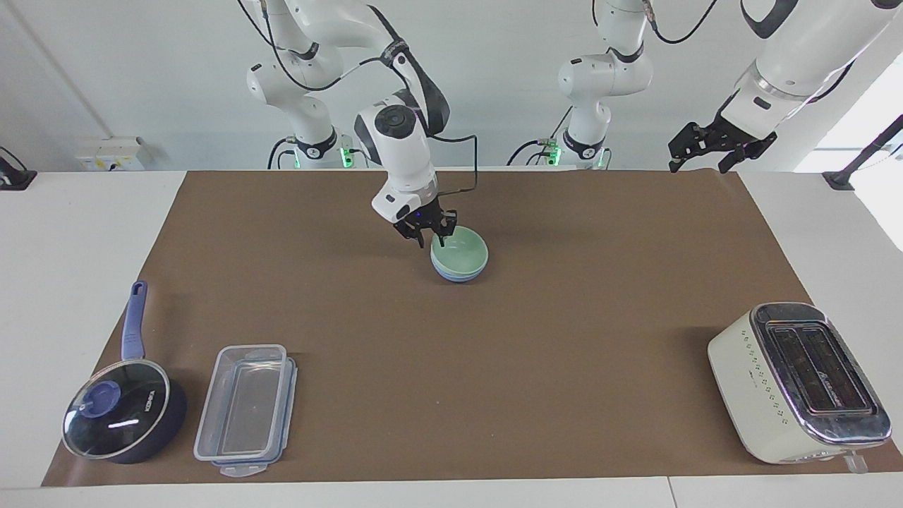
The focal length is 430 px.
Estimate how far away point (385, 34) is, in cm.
77.9
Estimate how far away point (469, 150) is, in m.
2.005
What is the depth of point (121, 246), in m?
1.072
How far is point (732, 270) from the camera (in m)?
1.071
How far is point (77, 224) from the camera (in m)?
1.107
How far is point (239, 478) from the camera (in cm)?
77.7
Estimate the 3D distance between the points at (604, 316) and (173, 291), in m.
0.988
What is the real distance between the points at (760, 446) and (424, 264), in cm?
75.4
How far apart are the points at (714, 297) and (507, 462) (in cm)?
63.2
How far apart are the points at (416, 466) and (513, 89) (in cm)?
146.7
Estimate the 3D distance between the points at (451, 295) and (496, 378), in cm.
21.9
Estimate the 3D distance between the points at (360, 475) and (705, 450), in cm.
65.0
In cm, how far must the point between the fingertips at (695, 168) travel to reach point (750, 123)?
20.5
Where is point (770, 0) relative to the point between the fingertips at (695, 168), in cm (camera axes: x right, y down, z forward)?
-3.7, -16.2, -22.7
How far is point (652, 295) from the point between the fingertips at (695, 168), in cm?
35.9
